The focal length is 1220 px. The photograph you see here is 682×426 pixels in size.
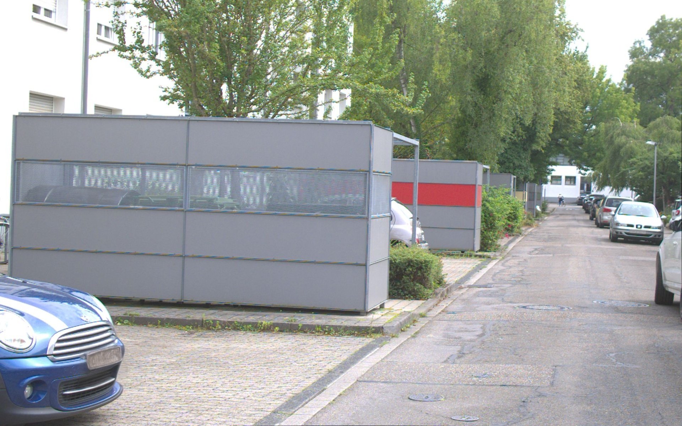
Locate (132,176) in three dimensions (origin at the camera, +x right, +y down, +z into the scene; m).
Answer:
(-2.50, -0.39, 14.78)

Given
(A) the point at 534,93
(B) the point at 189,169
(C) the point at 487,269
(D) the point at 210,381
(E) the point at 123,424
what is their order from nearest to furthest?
(E) the point at 123,424 → (D) the point at 210,381 → (B) the point at 189,169 → (C) the point at 487,269 → (A) the point at 534,93

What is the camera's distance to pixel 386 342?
496 inches

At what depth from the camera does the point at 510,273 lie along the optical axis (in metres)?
23.8

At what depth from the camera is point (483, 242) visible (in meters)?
30.0

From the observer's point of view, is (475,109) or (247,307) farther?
(475,109)

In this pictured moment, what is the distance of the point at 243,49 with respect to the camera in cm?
1919

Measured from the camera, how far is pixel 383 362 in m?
11.0

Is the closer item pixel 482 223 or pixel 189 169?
pixel 189 169

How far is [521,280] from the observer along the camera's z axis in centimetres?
2174

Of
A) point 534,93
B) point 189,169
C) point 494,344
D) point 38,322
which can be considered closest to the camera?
point 38,322

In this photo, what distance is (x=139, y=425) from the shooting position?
311 inches

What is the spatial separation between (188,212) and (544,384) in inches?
240

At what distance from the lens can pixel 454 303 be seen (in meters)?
17.3

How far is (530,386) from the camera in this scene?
9778mm

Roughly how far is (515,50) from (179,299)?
104ft

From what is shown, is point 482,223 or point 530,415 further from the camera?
point 482,223

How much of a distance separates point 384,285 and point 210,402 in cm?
637

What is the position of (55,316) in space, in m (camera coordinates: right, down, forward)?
(-1.75, 0.66, 7.52)

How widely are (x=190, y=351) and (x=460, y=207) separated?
62.7 feet

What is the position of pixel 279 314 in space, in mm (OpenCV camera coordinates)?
(-688, 1216, 14099)

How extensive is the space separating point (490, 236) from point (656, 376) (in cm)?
2264

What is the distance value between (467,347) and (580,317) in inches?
130
